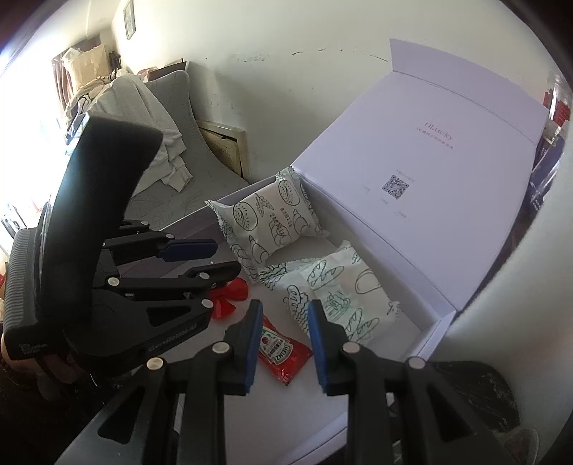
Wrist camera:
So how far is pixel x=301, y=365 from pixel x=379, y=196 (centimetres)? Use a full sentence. Taking depth into account, pixel x=301, y=365 and pixel x=379, y=196 are 16.0cm apart.
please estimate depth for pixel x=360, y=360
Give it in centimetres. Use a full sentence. The estimated depth of pixel x=360, y=360 from the camera is 6.9cm.
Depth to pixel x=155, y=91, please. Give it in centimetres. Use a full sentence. The range from the camera to pixel x=155, y=91 is 52.9cm.
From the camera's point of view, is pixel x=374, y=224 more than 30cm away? No
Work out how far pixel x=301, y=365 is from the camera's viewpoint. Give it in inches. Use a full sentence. From the viewpoint of this photo, pixel x=301, y=365 is 6.3in away.
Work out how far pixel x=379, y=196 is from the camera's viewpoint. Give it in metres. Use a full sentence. The estimated depth of pixel x=379, y=196 from the camera is 0.181m.
